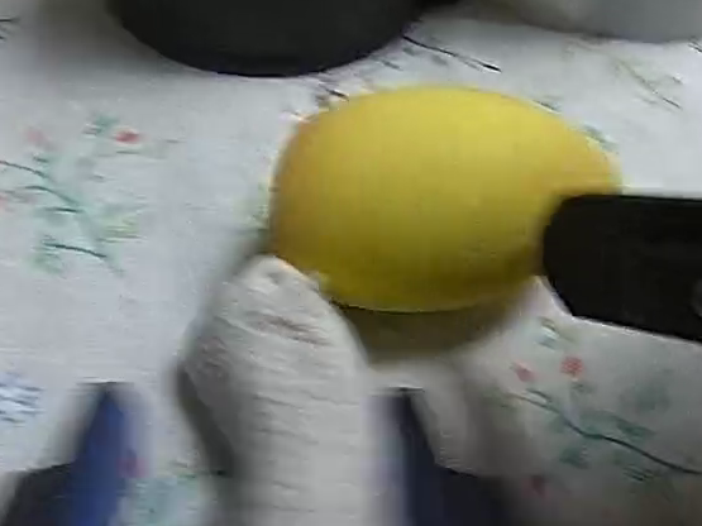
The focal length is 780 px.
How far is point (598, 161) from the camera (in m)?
0.124
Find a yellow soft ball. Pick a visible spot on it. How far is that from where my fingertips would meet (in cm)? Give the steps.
Where the fingertips would meet: pixel (249, 417), depth ≈ 13.1 cm
Yellow soft ball: pixel (409, 201), depth ≈ 11.5 cm
Ahead = object depth − fingertip depth = 11.5 − 13.1 = -1.6 cm
Right of the fingertips ≈ 2.4 cm
Down from the fingertips ≈ -3.7 cm
Straight-line distance = √(ahead² + right² + down²) = √((-1.6)² + 2.4² + (-3.7)²) = 4.7 cm
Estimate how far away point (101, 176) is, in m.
0.161
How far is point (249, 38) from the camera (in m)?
0.175
